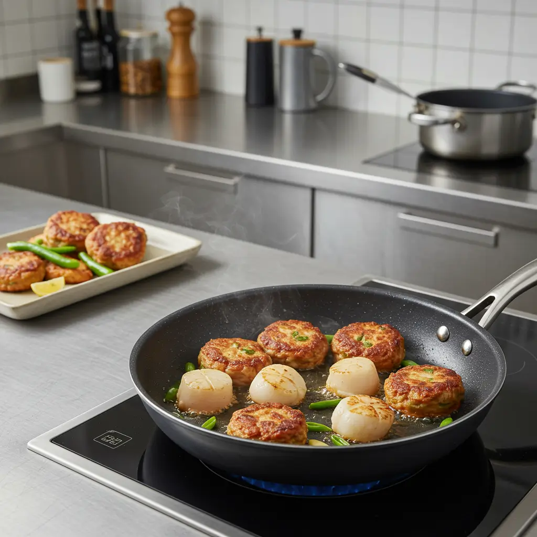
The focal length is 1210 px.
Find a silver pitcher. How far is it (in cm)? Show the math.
Position in the image: (302, 74)
Opposite edges: (299, 29), (303, 111)
Apparent size = √((303 − 299)² + (111 − 29)²) = 82 px
Physical size ≈ 17.7 cm
Distance = focal length × physical size / apparent size = 1210 × 17.7 / 82 = 261.2 cm
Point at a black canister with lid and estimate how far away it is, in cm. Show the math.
Position in the image: (259, 71)
Opposite edges: (259, 27), (260, 106)
Apparent size = √((260 − 259)² + (106 − 27)²) = 79 px
Physical size ≈ 17.6 cm
Distance = focal length × physical size / apparent size = 1210 × 17.6 / 79 = 269.6 cm
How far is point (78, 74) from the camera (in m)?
2.92
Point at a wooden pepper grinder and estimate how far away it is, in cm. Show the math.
Position in the image: (181, 55)
Opposite edges: (180, 3), (183, 98)
Apparent size = √((183 − 180)² + (98 − 3)²) = 95 px
Physical size ≈ 21.8 cm
Distance = focal length × physical size / apparent size = 1210 × 21.8 / 95 = 277.7 cm
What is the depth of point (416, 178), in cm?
220.3
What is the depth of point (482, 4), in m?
2.44
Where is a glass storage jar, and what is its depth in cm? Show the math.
Position in the image: (139, 63)
Opposite edges: (136, 30), (142, 95)
Apparent size = √((142 − 136)² + (95 − 30)²) = 65 px
Physical size ≈ 15.4 cm
Distance = focal length × physical size / apparent size = 1210 × 15.4 / 65 = 286.7 cm
